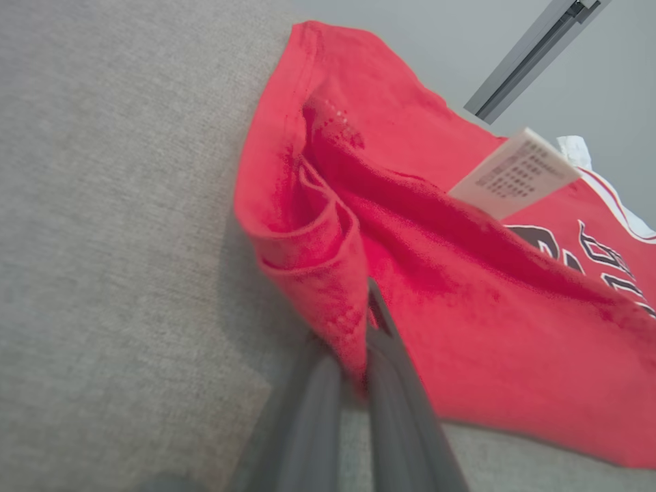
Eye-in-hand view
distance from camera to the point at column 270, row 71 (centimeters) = 17.8
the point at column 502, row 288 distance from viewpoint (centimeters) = 12.9
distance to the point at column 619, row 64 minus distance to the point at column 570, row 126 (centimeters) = -8.0
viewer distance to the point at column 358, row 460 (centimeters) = 8.9
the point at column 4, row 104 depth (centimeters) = 10.6
